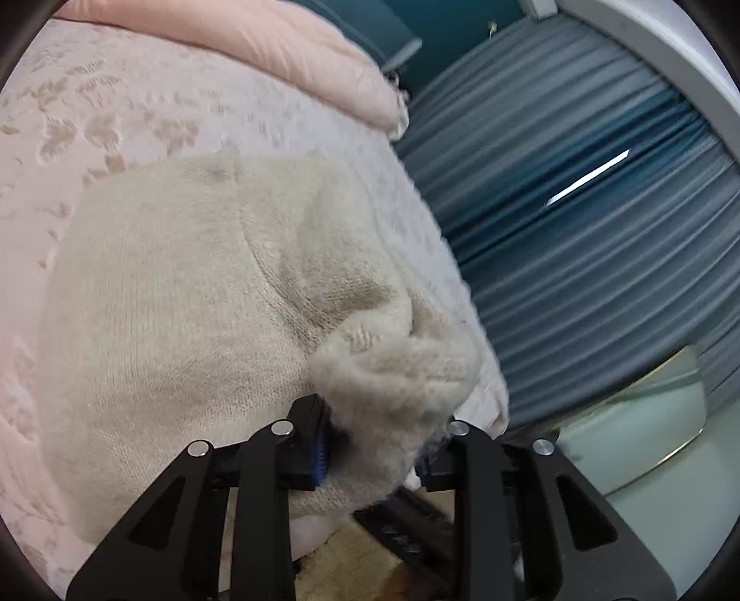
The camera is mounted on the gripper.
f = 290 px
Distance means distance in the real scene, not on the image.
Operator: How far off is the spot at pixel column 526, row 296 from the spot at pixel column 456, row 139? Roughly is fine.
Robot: ~1077 millimeters.
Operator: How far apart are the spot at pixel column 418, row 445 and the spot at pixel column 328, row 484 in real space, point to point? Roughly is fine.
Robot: ~36 millimeters.
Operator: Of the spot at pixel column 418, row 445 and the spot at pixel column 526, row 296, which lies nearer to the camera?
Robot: The spot at pixel column 418, row 445.
